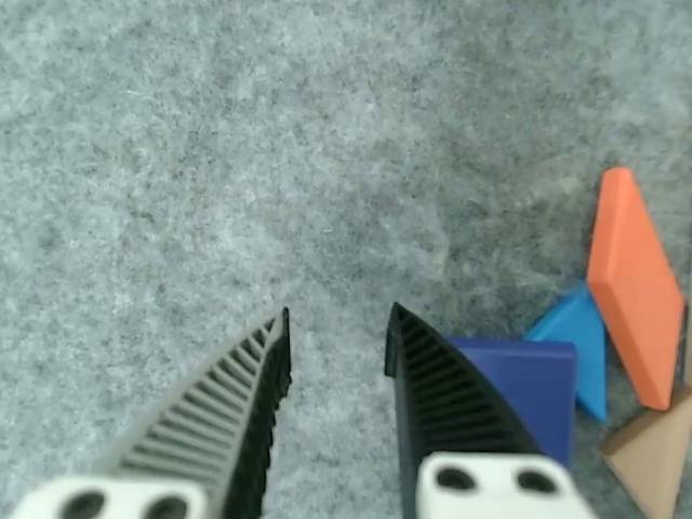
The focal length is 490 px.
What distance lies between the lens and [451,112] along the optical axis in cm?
15.2

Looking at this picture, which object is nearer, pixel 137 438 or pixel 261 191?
pixel 137 438

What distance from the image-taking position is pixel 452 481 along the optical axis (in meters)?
0.08

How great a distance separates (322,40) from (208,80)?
3.7 centimetres

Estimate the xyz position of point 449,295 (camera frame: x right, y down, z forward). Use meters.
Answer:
(0.036, 0.013, 0.154)

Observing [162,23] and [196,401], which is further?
[162,23]

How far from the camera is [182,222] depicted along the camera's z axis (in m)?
0.15

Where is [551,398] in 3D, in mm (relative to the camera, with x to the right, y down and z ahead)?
(57, 37, 128)

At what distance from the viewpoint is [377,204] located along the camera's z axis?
0.498 feet

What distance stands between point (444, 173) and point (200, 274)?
0.268ft

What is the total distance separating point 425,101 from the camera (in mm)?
152

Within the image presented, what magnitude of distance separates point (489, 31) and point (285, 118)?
0.07 metres

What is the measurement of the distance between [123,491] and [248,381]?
0.03 meters

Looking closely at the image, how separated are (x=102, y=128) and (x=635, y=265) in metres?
0.16

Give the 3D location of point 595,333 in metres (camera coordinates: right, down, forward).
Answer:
(0.075, 0.023, 0.143)

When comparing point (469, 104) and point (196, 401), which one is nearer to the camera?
point (196, 401)

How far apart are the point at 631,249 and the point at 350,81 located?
9.2 centimetres

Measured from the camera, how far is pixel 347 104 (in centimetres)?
15.0

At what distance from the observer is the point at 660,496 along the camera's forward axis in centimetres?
15.1

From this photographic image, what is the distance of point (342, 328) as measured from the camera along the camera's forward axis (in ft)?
0.50

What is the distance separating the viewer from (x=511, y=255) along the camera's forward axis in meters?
0.15
